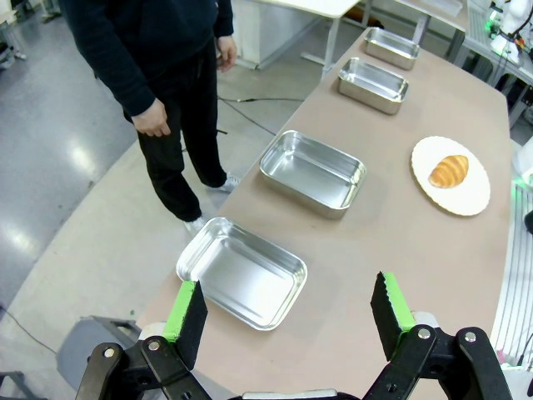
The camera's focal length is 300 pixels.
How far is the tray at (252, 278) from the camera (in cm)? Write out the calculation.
Actual span ≈ 13.1 cm
Edge pixels: (220, 306), (261, 238)
Span in pixels = √((261 − 220)² + (306 − 238)²) = 79 px
Distance = focal length × actual span ÷ span in pixels = 300 × 13.1 ÷ 79 = 49.7 cm
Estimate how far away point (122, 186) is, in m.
1.67
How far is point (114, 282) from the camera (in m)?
1.38
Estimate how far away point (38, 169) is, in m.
1.72
